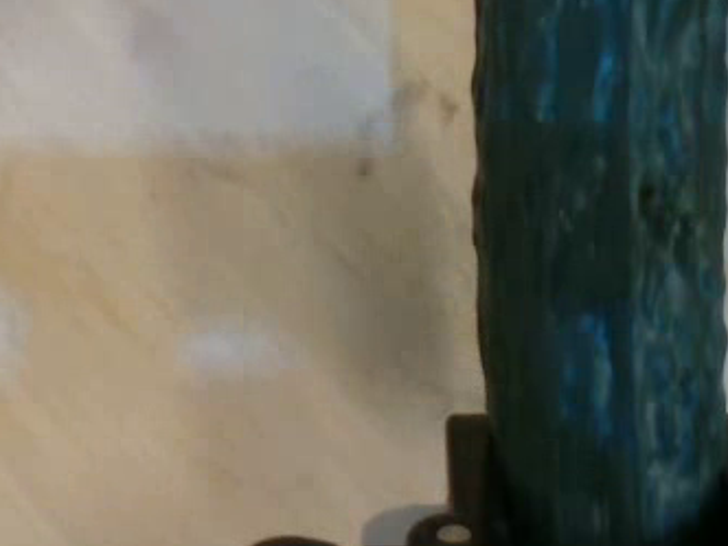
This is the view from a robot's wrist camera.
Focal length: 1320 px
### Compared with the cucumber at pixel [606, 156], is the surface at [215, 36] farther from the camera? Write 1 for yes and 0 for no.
1

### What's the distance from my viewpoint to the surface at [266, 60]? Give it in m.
It's about 0.239 m away.

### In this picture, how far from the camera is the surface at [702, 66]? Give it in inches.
Roughly 5.8 in.

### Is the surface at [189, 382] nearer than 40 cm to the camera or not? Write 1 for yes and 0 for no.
1

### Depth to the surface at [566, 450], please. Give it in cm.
Around 15.0 cm.

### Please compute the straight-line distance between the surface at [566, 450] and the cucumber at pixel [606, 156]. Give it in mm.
I get 33 mm.

